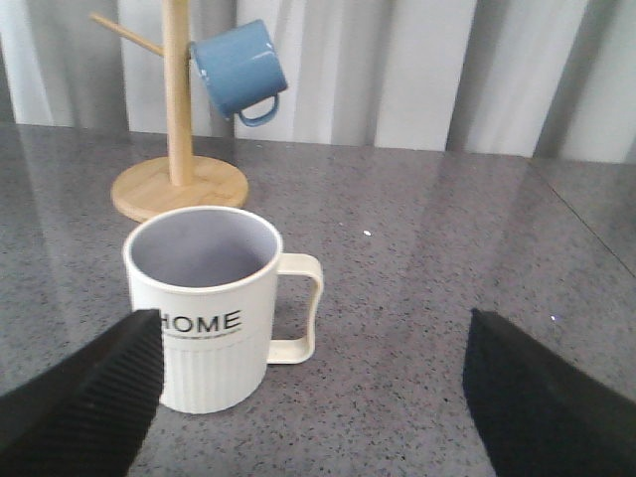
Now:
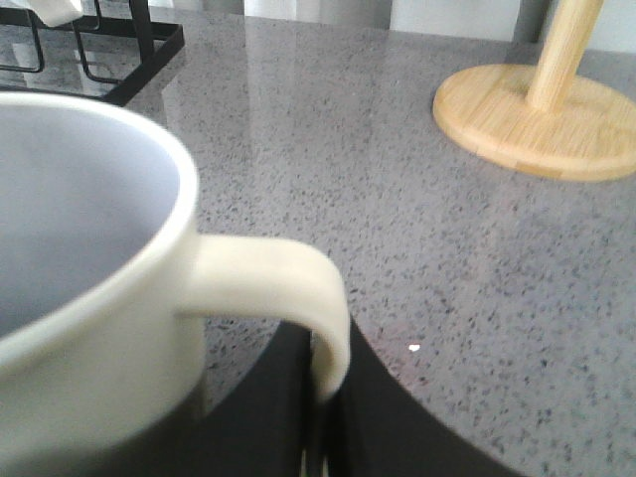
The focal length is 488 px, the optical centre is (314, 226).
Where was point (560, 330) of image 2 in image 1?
[107, 306]
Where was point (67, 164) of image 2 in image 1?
out of view
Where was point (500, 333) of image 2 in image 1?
[70, 310]
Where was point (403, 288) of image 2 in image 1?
[26, 294]
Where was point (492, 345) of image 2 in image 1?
[62, 316]
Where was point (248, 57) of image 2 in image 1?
out of view
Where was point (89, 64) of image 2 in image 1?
out of view
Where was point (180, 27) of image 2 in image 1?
out of view
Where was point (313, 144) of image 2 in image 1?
[16, 215]
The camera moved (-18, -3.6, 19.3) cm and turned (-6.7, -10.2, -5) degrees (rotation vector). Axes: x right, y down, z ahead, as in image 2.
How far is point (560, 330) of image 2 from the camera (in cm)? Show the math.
In image 1: (107, 306)
Lens distortion: small
Corrected for the turn = (107, 306) rotated by (6.7, 10.2, 5) degrees = (201, 232)
Disparity in x = 201 - 560 = -359 px
Pixels from centre = 201 - 314 = -113 px
Depth = (focal length × move right - pixels from centre × move ahead) / disparity = (488 × (-18) - (-113) × 19.3) / (-359) = (-8784 - (-2180.9)) / (-359) = -6603.1 / (-359) = 18.4 cm
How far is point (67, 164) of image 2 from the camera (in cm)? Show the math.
In image 1: out of view, so can't triangulate
Estimated depth ≈ 10.0 cm
